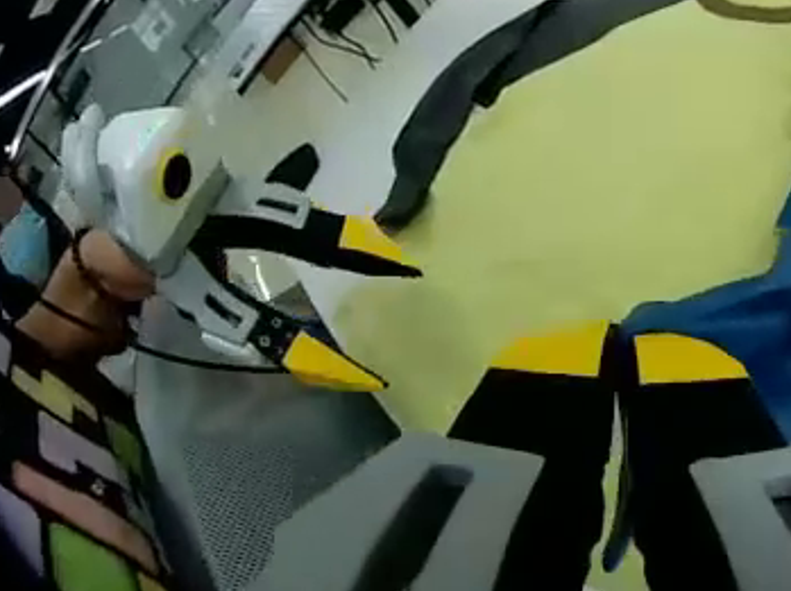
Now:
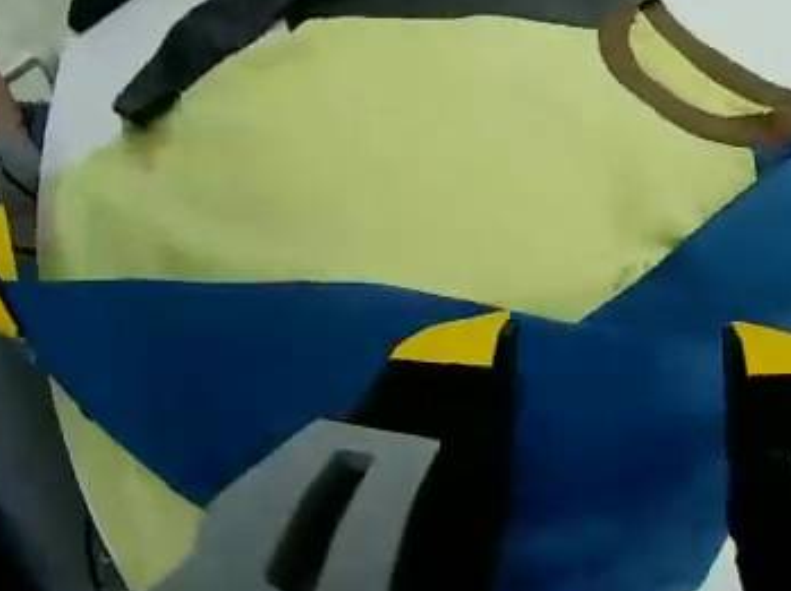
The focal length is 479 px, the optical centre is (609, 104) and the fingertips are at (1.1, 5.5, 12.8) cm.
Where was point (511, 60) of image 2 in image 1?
[652, 44]
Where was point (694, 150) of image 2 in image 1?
out of view
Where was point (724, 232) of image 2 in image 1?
out of view
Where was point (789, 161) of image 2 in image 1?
out of view
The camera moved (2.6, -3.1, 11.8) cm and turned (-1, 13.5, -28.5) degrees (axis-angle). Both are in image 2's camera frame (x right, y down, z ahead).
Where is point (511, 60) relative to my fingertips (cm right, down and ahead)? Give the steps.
Match in image 1: (652, 44)
Lens distortion: too large to triangulate
Estimated depth: about 26.0 cm
Right of the camera: about -5.5 cm
Down from the camera: about -2.5 cm
From the fingertips = (right, down, depth) - fingertips = (-5.5, -2.5, 26.0) - (1.1, 5.5, 12.8) = (-6.6, -8.0, 13.2) cm
Between the fingers? no
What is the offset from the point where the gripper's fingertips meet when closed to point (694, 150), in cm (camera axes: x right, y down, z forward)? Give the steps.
Match in image 1: out of view, so can't triangulate
Estimated depth: about 23.1 cm
Right of the camera = (x - centre x) * depth / focal length = (694 - 609) * 23.1 / 479 = 4.1 cm
Down from the camera = (y - centre y) * depth / focal length = (150 - 104) * 23.1 / 479 = 2.2 cm
From the fingertips = (right, down, depth) - fingertips = (4.1, 2.2, 23.1) - (1.1, 5.5, 12.8) = (3.0, -3.3, 10.3) cm
Between the fingers? no
